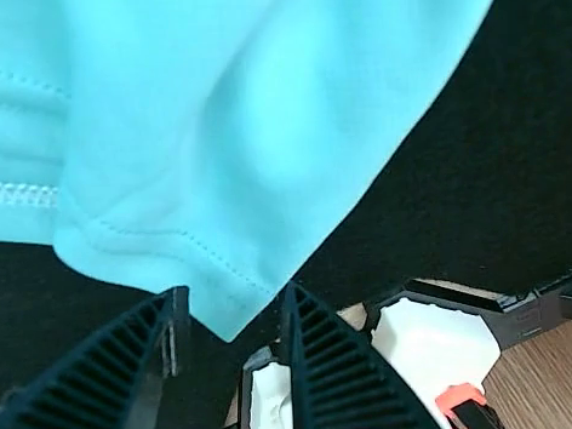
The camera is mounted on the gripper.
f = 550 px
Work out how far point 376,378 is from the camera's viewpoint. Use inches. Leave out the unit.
3.8
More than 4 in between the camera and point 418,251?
Yes
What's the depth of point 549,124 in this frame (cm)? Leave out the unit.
16.6
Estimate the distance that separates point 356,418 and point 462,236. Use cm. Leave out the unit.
11.6
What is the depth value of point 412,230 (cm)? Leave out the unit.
18.3
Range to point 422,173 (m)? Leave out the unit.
0.166
